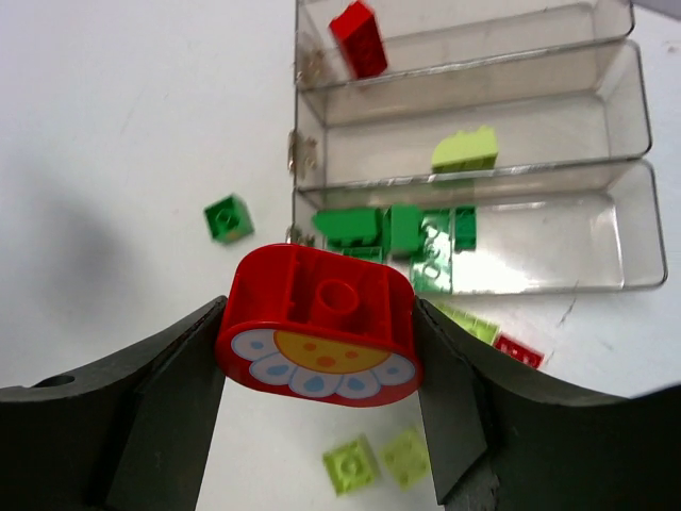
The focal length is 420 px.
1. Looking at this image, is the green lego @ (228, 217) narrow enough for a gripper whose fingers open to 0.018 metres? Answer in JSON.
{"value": false}
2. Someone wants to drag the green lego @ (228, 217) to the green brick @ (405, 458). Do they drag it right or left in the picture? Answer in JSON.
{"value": "right"}
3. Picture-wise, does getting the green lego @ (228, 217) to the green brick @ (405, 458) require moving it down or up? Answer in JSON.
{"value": "down"}
